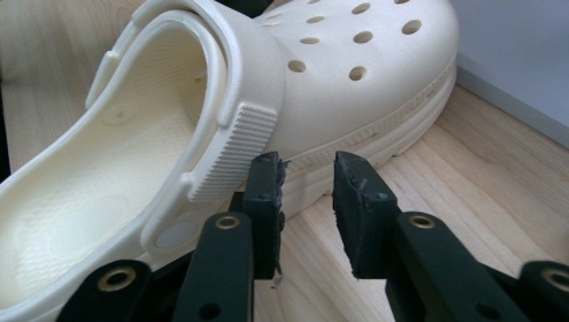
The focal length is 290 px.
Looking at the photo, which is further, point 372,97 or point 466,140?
point 466,140

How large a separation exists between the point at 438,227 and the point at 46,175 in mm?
149

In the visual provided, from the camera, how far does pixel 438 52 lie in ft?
0.390

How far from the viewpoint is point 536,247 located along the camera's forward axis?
0.135 metres

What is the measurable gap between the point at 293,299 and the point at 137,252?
8.1cm

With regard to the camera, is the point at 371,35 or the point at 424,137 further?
the point at 424,137

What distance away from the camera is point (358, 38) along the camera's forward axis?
116 millimetres

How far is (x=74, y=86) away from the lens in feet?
0.810

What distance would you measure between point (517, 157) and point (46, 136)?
1.042ft

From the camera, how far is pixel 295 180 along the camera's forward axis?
11.9cm

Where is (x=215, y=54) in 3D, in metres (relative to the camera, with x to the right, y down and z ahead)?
(-0.018, -0.028, 0.076)

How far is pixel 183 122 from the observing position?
0.506ft

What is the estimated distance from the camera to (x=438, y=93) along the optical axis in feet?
0.474

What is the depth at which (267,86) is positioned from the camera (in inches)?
3.13

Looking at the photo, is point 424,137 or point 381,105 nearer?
point 381,105

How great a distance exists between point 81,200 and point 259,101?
105 mm

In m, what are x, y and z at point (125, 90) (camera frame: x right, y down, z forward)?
(-0.072, -0.032, 0.132)

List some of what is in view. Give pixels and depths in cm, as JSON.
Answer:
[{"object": "heel strap", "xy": [234, 152], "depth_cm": 8.0}]
